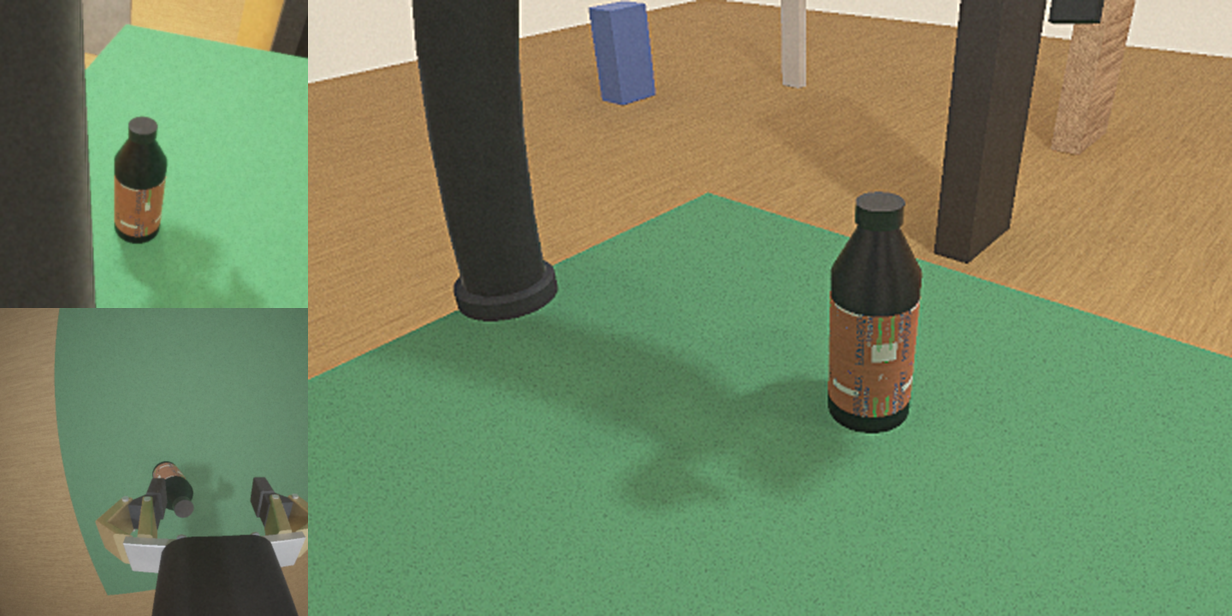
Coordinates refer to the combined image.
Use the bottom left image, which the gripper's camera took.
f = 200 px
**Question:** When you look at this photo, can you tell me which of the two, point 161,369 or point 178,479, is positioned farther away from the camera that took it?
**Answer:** Point 161,369

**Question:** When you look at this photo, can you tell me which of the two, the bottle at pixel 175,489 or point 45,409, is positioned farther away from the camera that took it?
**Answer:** Point 45,409

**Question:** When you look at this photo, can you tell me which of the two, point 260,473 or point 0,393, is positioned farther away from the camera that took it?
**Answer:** Point 0,393

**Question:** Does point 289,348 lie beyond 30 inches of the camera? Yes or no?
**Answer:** No

